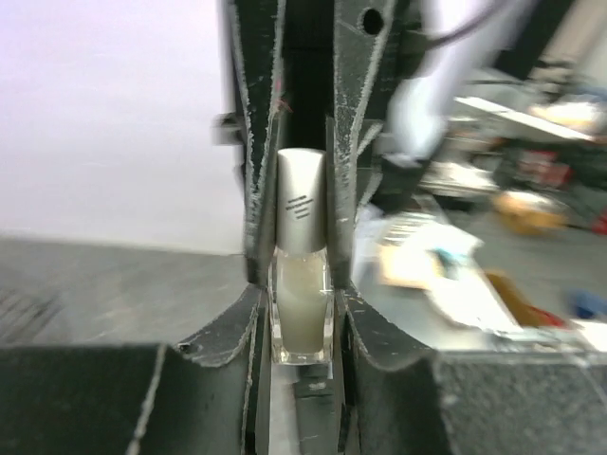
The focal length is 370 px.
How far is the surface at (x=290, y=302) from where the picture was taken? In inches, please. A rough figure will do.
4 inches.
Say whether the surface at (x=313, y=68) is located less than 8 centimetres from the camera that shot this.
No.
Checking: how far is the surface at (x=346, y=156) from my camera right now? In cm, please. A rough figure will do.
11 centimetres.
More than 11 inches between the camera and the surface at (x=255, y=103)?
No.
